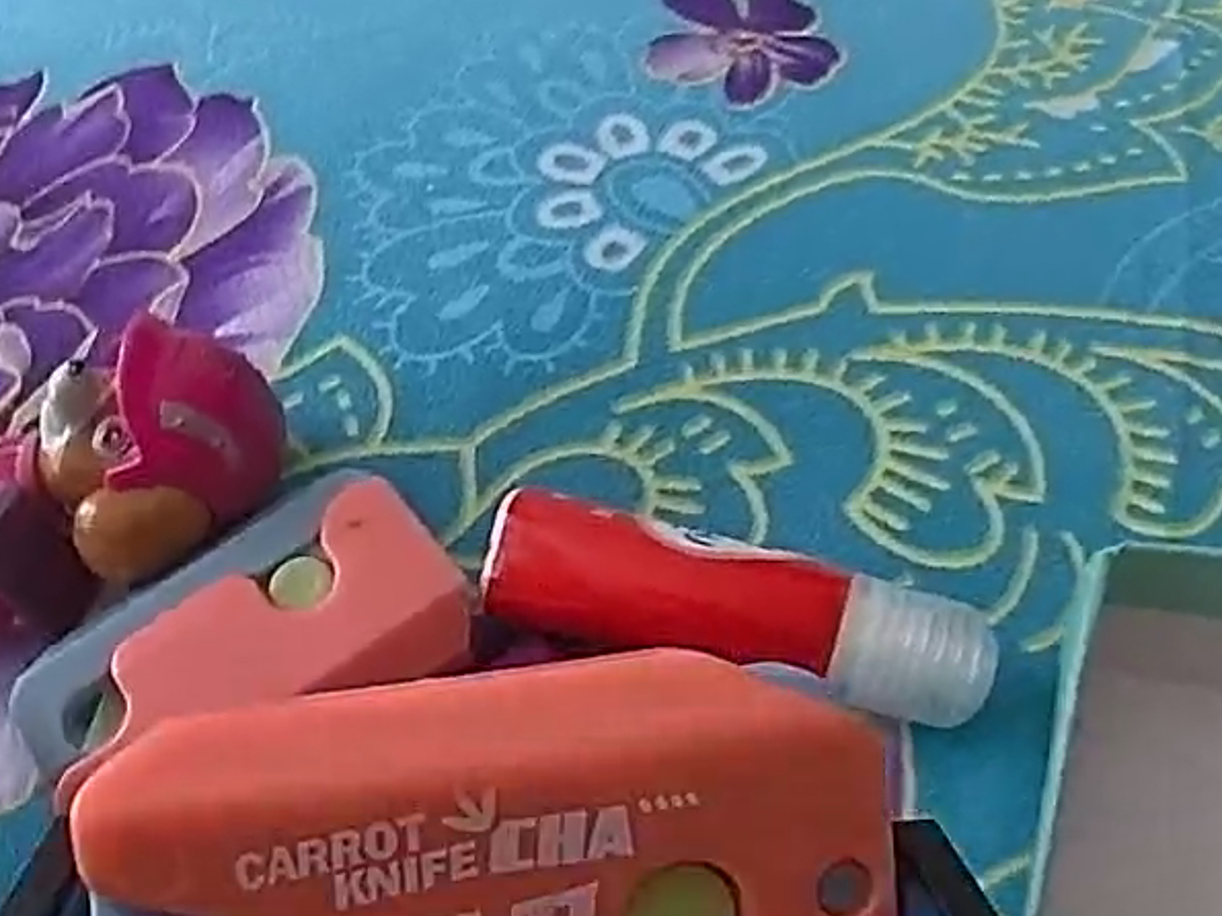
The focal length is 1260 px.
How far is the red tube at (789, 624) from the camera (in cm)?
18.2
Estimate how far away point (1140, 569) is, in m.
0.15
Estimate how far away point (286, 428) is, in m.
0.23
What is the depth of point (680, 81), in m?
0.26
